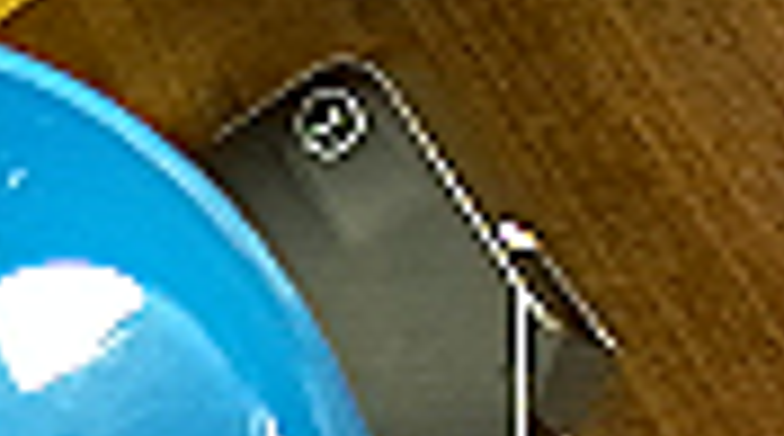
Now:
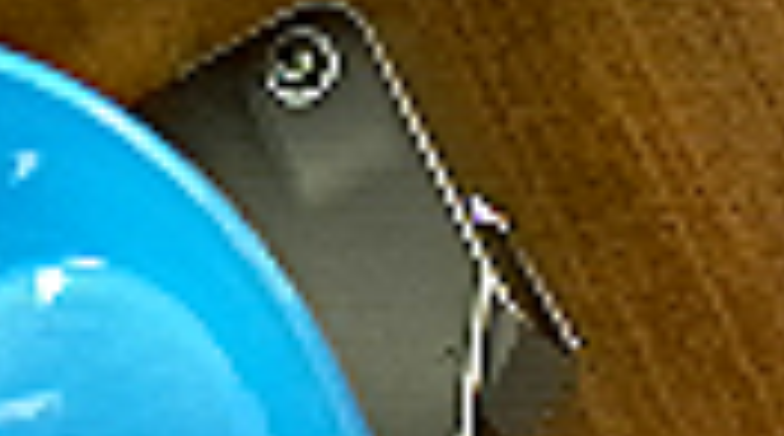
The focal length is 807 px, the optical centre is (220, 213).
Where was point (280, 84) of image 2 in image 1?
[311, 140]
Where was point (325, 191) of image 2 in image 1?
[362, 231]
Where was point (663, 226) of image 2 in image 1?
[681, 212]
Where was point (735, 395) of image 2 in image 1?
[767, 360]
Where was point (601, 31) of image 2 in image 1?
[600, 36]
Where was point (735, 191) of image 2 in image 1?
[744, 171]
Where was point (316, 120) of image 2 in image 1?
[347, 170]
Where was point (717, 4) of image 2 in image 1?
[705, 3]
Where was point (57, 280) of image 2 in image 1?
moved
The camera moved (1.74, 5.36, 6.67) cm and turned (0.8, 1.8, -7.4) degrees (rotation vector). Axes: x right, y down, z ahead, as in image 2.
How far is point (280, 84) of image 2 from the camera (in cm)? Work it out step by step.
Same point in image 1: (311, 140)
Lens distortion: small
Without the rotation = (311, 140) rotated by (-0.8, -1.8, 7.4) degrees = (293, 162)
Parallax in y = 162 - 84 = 78 px
Pixels from centre = 162 - 213 = -51 px
Depth = (focal length * move down - pixels from centre * move ahead) / parallax = (807 * 5.36 - (-51) * 6.67) / 78 = (4325.52 - (-340.17)) / 78 = 4665.69 / 78 = 59.8 cm
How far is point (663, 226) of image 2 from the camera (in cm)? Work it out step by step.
Same point in image 1: (681, 212)
Lens distortion: small
Without the rotation = (681, 212) rotated by (-0.8, -1.8, 7.4) degrees = (644, 280)
Parallax in y = 280 - 226 = 54 px
Pixels from centre = 280 - 213 = 67 px
Depth = (focal length * move down - pixels from centre * move ahead) / parallax = (807 * 5.36 - 67 * 6.67) / 54 = (4325.52 - 446.89) / 54 = 3878.63 / 54 = 71.8 cm
